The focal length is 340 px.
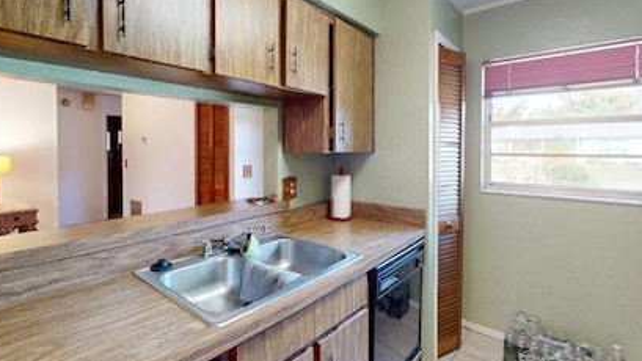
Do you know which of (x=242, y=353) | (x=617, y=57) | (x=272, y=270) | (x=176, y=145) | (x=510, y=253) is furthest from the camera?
(x=176, y=145)

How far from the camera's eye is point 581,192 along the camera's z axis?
238 centimetres

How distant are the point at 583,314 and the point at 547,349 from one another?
0.33 meters

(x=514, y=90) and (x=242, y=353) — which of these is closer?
(x=242, y=353)

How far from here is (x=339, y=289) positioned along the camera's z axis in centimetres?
140

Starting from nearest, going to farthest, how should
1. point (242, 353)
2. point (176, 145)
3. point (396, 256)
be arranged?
point (242, 353)
point (396, 256)
point (176, 145)

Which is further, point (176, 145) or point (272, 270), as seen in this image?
point (176, 145)

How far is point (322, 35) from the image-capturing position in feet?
5.96

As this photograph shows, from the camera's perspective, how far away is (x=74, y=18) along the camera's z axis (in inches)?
33.0

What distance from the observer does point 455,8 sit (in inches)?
98.2

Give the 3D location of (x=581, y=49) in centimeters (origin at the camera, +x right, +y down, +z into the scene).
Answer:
(158, -83, 227)

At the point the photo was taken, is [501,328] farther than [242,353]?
Yes

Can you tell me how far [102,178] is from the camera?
4.82 metres

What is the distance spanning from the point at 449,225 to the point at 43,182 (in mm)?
3934

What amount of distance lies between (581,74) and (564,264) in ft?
3.94

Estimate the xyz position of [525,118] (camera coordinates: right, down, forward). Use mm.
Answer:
(1357, -446, 2490)

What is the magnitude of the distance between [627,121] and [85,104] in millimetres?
5839

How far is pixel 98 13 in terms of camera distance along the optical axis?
902 millimetres

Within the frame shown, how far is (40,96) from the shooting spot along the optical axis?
3.16 m

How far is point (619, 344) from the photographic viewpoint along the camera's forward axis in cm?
233

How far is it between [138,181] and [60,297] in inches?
127

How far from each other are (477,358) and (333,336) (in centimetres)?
157

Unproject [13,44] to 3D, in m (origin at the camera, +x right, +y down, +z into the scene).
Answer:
(-0.92, -0.40, 0.85)
